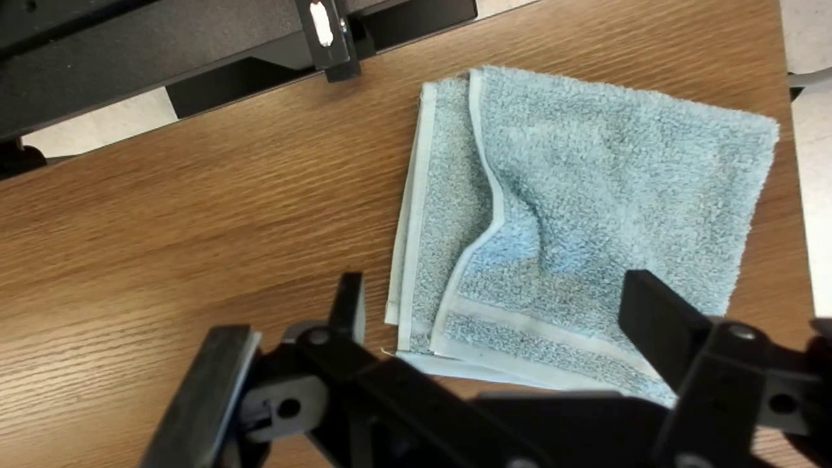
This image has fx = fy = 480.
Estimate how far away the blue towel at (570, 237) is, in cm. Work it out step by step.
Physical size ~ 18.2 cm
Edges: (401, 209), (740, 265)
Size in pixels = sqrt((740 - 401)**2 + (265 - 209)**2) = 344 px
Depth = focal length * physical size / size in pixels = 480 * 18.2 / 344 = 25.4 cm
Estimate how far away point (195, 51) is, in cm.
25.2
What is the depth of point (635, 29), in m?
0.244
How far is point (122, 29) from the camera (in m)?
0.250
